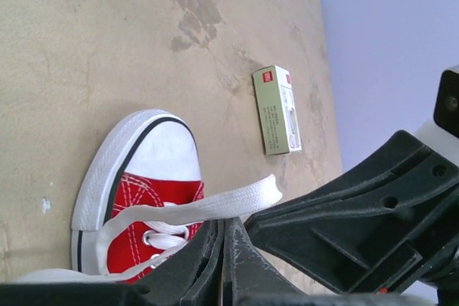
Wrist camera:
Question: Say how far the shoe located at (153,182) is from the small box located at (271,78). Answer in centimetres. No need to be exact. Reply in plain English.
Answer: approx 27 cm

Question: With the gripper opened to 2.8 cm, will the small box fit between the fingers?
Answer: no

Question: Need the farther of the shoe located at (153,182) and the small box from the camera. Reply in plain English.
Answer: That would be the small box.

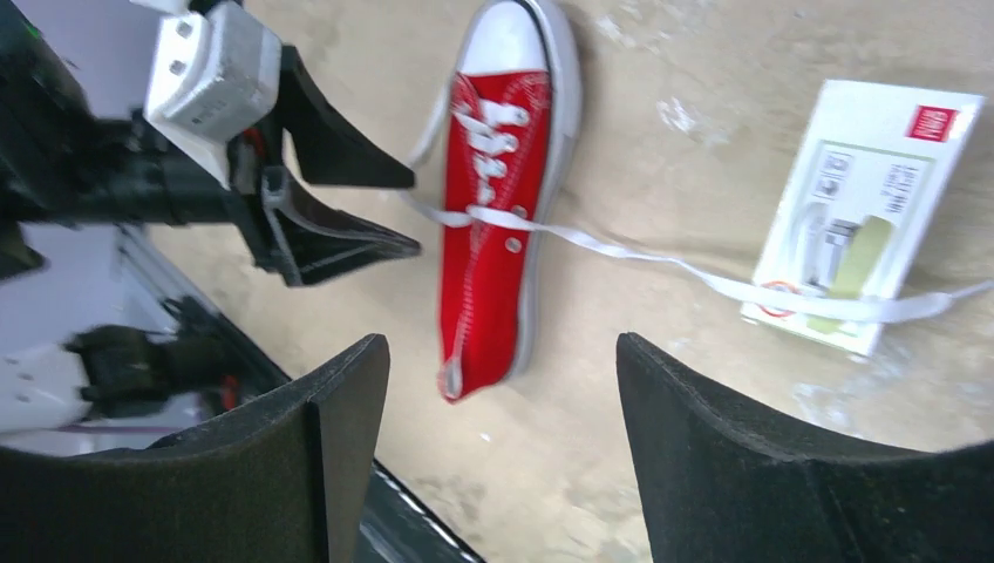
Question: Say how far the shoe located at (516,99) is from the small white box located at (889,131). Answer in centimetres. No need to be exact. Reply in plain English.
Answer: approx 18 cm

Question: Need the farther of the small white box and the shoe from the camera. Reply in plain English.
Answer: That would be the shoe.

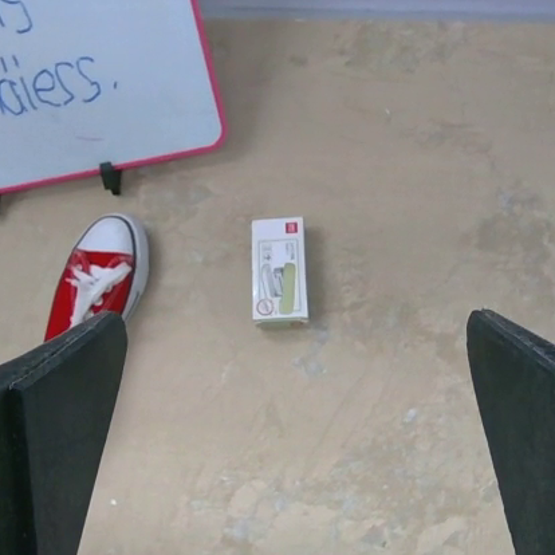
Question: Say how far the small box located at (279,309) is from the shoe located at (102,284). Answer in centimetres. No need to be exact. Reply in plain English.
Answer: approx 18 cm

